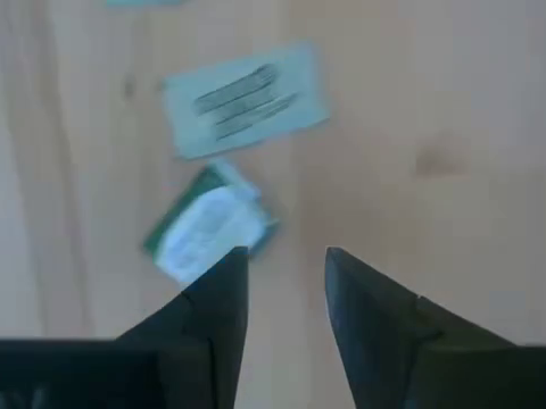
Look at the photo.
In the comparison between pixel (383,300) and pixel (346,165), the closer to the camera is pixel (383,300).
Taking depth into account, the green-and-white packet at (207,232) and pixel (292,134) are 5.2 cm apart.
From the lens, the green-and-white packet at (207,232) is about 15.0 cm away.
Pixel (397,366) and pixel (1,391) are 5.9 cm apart.
